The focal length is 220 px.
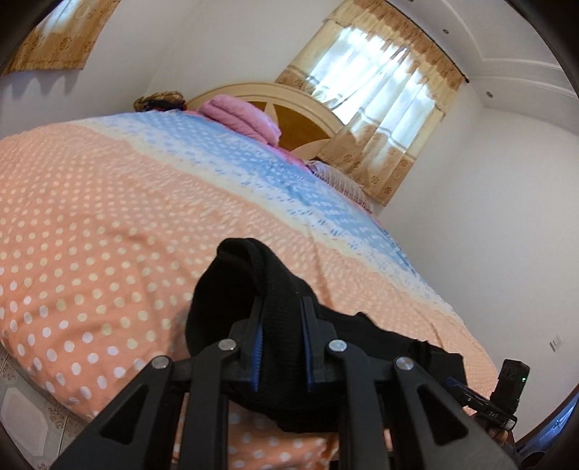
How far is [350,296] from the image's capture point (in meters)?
0.368

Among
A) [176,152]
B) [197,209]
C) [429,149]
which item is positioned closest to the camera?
[197,209]

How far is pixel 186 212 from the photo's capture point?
12.10 inches

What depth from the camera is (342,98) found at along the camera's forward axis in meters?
1.530

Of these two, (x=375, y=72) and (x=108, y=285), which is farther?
(x=375, y=72)

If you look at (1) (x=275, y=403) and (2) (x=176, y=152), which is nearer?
(1) (x=275, y=403)

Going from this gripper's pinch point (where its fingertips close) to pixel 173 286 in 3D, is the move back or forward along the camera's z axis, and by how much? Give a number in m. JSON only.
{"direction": "forward", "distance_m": 0.063}

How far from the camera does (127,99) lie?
1.182 m

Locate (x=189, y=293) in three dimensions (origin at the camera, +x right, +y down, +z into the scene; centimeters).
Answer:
(-9.0, 4.6, 19.9)

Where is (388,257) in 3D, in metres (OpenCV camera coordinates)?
(0.427, 0.043, 0.818)

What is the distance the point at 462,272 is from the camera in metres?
1.379

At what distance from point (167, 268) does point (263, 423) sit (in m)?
0.172

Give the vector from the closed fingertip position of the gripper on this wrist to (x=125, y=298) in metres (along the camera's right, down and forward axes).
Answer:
(-0.135, 0.010, 0.023)

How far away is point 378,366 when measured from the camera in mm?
68

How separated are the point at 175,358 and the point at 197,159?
483mm

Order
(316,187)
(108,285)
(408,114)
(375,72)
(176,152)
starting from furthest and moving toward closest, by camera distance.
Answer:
(408,114) → (375,72) → (316,187) → (176,152) → (108,285)

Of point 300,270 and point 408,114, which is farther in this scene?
point 408,114

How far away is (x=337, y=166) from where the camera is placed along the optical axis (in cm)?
178.4

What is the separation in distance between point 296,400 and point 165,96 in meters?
1.803

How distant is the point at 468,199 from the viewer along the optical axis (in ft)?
4.921

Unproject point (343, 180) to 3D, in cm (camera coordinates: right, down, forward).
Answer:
(46.2, -50.1, 159.3)

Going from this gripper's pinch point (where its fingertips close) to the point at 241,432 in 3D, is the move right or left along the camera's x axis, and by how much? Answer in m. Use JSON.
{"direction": "left", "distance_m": 0.030}

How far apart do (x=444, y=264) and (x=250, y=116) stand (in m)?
1.961

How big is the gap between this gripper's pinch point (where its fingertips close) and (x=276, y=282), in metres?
0.032

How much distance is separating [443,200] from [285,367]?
7.999ft

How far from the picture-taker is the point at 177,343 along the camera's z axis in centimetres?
15.2

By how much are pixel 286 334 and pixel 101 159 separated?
40.6cm
